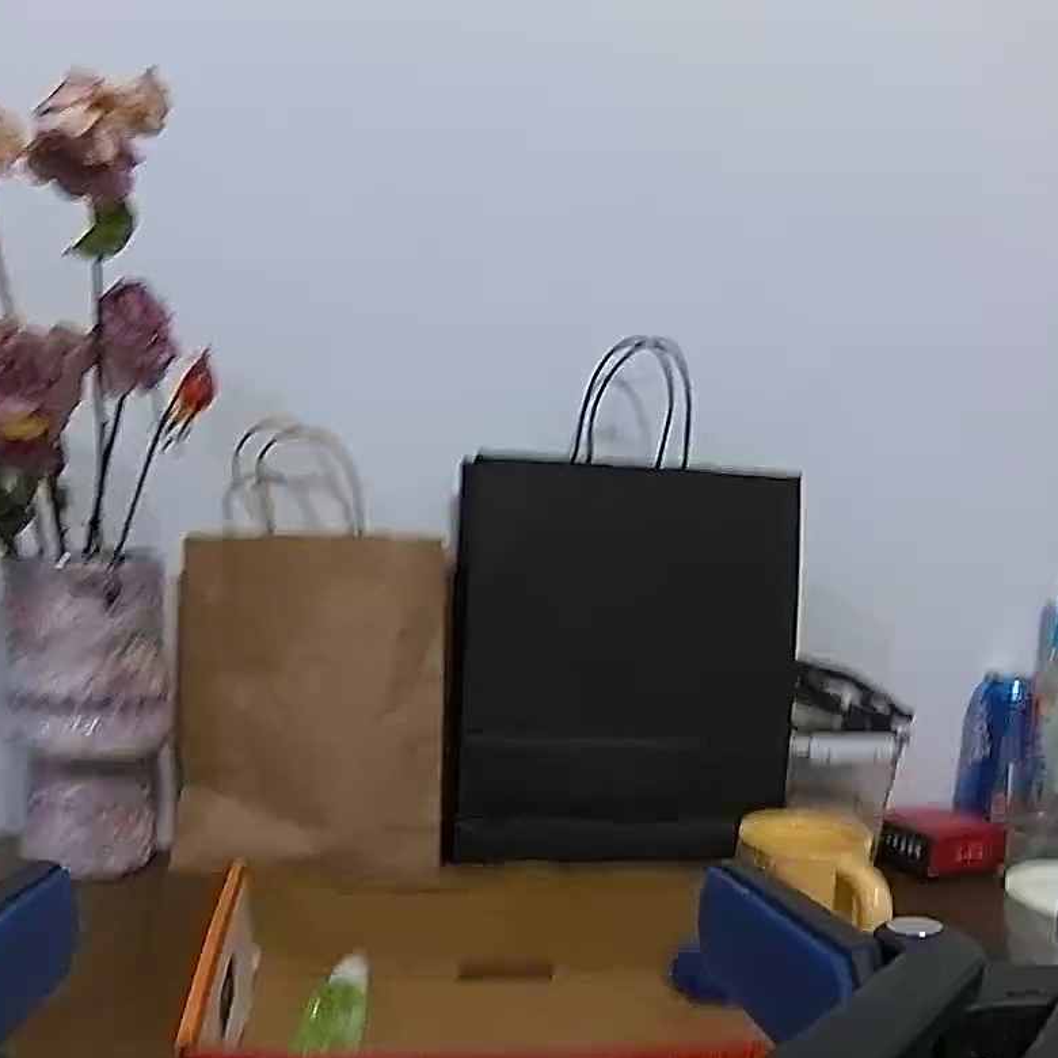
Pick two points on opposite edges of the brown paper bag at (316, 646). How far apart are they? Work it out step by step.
Actual span ≈ 20.9 cm
Opposite edges: (178, 643), (443, 650)
Apparent span = √((443 − 178)² + (650 − 643)²) = 265 px
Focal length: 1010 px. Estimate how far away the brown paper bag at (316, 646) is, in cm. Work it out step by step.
Distance = focal length × actual span / apparent span = 1010 × 20.9 / 265 = 79.7 cm
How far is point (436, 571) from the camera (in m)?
0.769
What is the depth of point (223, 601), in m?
0.785
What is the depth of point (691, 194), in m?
0.806
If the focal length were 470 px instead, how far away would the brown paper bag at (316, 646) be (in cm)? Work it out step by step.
Distance = focal length × actual span / apparent span = 470 × 20.9 / 265 = 37.1 cm
